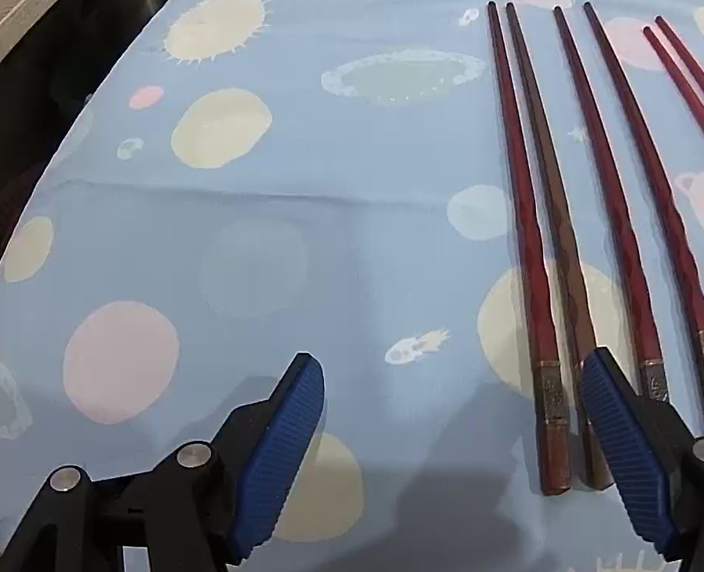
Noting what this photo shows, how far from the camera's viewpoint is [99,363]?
158 millimetres

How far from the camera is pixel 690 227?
0.15m

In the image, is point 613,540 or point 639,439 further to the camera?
point 613,540

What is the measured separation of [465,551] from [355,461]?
40 millimetres

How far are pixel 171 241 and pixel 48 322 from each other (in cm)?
6.5

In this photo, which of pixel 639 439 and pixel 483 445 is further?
pixel 483 445

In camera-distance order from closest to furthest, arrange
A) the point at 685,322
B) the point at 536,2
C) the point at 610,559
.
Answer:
1. the point at 610,559
2. the point at 685,322
3. the point at 536,2

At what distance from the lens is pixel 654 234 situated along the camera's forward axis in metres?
0.15

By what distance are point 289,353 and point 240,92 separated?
130 mm

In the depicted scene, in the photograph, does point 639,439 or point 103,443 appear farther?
point 103,443

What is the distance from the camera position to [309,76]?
210 millimetres

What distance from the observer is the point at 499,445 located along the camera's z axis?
130 mm

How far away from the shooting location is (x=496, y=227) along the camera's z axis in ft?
0.53

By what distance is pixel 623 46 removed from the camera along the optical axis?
0.649 ft

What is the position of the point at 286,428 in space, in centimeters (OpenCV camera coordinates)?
(-1.5, 3.0, 9.9)

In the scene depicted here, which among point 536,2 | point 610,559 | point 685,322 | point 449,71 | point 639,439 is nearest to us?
point 639,439

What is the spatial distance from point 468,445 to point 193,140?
0.544 feet

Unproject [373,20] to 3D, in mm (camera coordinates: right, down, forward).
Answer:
(6, -137, 225)

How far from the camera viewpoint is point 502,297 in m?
0.15

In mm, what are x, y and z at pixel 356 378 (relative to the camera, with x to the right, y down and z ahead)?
(1, 28, 145)

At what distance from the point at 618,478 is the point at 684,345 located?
0.249ft

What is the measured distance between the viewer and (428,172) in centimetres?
17.6

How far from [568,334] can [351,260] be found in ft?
0.25
